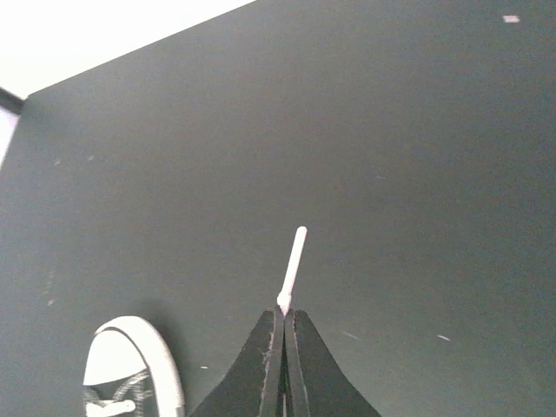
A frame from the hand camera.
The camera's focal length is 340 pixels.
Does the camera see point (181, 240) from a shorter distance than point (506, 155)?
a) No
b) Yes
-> a
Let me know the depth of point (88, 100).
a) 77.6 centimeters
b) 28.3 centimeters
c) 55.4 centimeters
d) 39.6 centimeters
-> c
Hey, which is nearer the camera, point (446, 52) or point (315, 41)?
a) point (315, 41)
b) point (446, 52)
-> b
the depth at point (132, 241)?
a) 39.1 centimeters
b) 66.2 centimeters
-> a
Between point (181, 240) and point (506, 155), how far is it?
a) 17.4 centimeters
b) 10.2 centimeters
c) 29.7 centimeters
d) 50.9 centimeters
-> c
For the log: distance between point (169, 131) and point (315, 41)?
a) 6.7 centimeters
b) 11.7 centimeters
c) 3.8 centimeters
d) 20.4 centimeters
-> d
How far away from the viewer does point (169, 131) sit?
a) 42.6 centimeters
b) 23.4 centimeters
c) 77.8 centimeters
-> a
